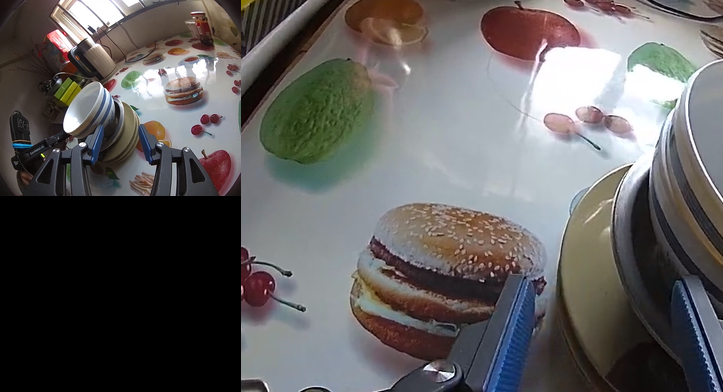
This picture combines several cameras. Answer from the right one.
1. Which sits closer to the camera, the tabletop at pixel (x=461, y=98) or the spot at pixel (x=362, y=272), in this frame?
spot at pixel (x=362, y=272)
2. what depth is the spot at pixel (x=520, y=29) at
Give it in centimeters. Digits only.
33.7
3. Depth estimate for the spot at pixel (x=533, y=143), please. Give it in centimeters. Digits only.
26.4
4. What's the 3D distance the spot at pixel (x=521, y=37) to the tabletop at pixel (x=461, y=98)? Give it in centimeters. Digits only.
8.9
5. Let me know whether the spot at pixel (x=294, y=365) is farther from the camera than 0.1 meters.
Yes.
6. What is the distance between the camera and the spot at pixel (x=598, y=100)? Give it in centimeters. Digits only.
29.5
